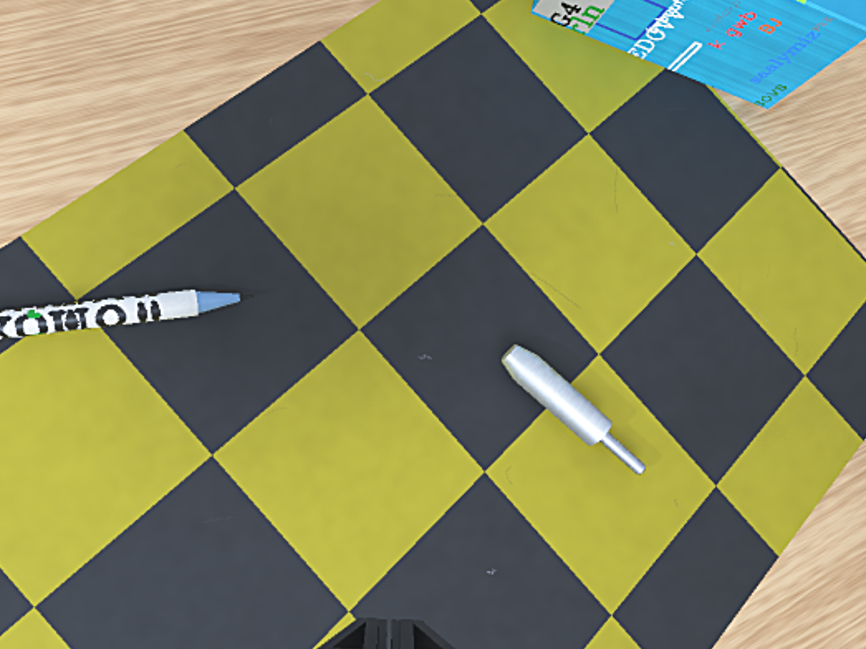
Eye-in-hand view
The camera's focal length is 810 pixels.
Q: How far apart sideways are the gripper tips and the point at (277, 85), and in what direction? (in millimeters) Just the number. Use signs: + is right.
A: -38
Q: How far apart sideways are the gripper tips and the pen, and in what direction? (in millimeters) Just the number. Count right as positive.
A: -95
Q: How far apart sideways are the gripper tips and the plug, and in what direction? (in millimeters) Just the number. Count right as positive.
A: 52
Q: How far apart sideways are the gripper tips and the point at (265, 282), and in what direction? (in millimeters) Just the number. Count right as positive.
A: -38
